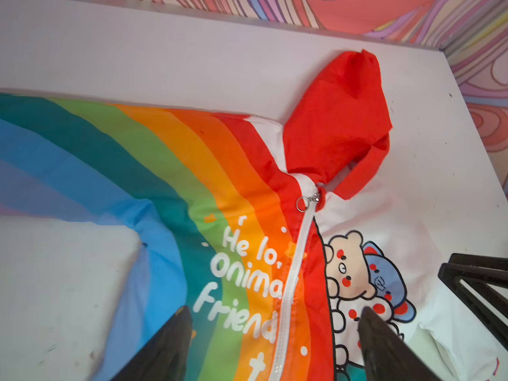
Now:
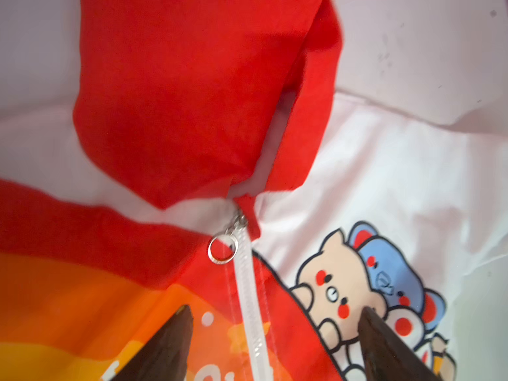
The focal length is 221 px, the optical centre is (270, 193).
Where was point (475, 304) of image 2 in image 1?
hidden
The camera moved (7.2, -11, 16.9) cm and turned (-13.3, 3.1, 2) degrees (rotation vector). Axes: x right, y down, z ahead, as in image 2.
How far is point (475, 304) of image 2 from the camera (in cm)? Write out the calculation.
Same point in image 1: hidden, so can't triangulate
Depth: about 27.3 cm
